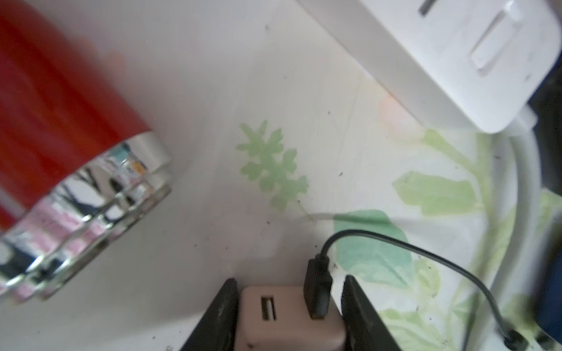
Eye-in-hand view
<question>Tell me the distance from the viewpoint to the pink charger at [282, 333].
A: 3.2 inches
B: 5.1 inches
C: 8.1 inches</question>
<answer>A</answer>
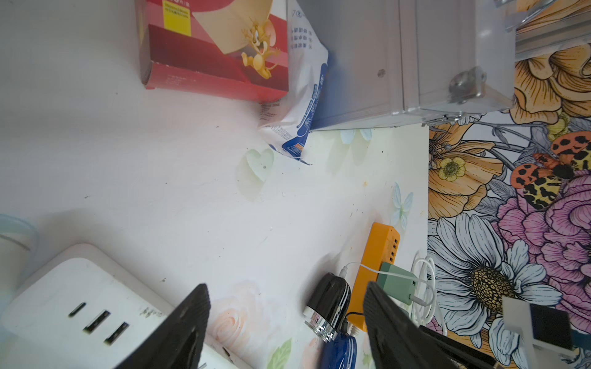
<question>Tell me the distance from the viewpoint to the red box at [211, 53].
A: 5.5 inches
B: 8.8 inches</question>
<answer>A</answer>
